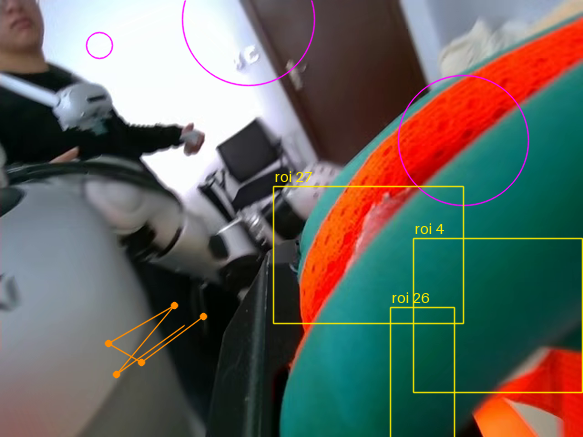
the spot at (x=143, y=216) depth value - 310 mm
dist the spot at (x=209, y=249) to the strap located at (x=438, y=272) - 332 mm
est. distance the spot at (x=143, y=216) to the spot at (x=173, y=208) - 33 mm
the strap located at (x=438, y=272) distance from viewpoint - 50 mm
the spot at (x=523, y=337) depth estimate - 51 mm
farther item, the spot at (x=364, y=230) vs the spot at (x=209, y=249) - the spot at (x=209, y=249)
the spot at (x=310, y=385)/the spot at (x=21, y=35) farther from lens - the spot at (x=21, y=35)
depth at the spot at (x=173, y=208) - 336 mm
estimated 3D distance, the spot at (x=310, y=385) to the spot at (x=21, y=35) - 1232 mm
